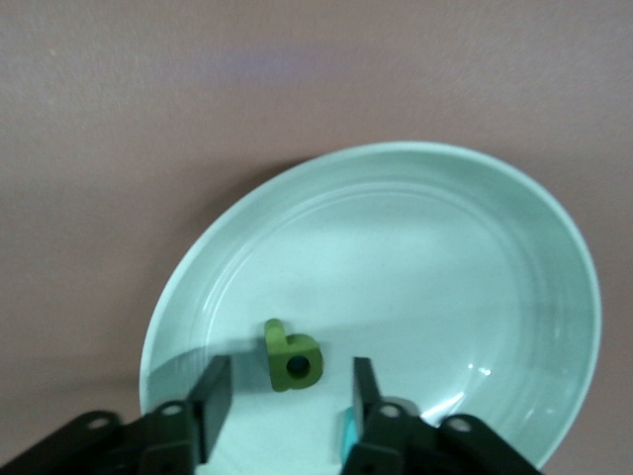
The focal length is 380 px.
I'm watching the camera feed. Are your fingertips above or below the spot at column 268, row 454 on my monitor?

Above

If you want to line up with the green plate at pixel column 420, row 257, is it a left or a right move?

Right

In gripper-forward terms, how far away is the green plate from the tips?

1.2 centimeters

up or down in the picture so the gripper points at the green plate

Up

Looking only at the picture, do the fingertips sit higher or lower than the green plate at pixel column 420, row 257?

Lower

